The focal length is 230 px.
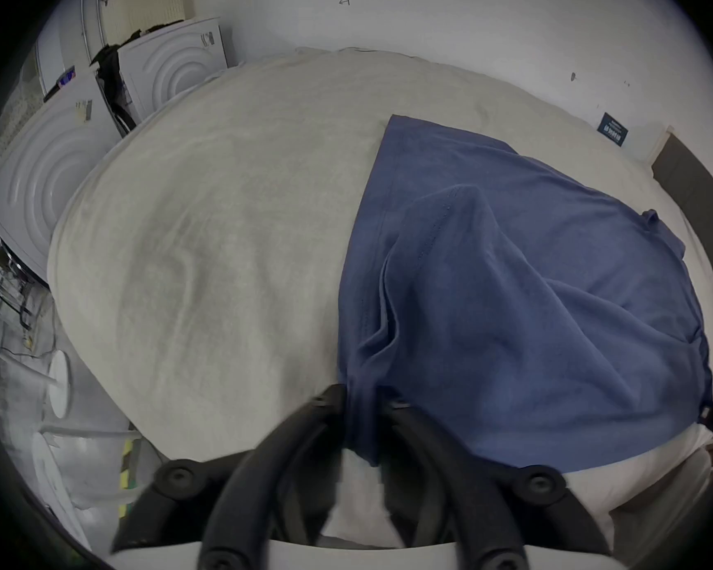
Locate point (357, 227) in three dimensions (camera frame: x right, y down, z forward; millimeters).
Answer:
(1, -39, 154)

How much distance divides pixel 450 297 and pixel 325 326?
7.5 centimetres

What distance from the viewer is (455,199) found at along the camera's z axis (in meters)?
0.16

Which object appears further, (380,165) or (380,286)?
(380,165)

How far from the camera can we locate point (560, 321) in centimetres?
11.7

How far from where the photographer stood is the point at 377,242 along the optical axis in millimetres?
147

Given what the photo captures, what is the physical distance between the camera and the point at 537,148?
0.23 m

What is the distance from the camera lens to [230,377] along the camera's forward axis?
0.372 feet

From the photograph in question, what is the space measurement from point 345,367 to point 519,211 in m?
0.18

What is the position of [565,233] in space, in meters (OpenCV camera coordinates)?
(0.189, -0.047, 0.153)

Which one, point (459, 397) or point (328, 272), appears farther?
point (328, 272)

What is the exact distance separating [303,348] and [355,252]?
0.07m

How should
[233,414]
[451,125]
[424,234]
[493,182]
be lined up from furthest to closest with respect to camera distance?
[451,125] > [493,182] > [424,234] > [233,414]

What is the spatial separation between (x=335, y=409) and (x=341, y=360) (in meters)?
0.04

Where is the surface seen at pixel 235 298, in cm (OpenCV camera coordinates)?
(-7.6, 0.8, 13.4)

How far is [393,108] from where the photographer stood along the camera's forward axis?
0.821ft

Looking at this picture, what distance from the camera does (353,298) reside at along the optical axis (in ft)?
0.43

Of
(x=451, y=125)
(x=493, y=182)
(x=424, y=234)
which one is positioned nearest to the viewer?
(x=424, y=234)

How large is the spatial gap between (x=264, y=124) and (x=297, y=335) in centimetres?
27.2

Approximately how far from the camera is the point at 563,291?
0.13 meters

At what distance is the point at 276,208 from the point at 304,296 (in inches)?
3.10

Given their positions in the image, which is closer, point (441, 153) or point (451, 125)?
point (441, 153)

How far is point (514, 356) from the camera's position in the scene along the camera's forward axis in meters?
0.12
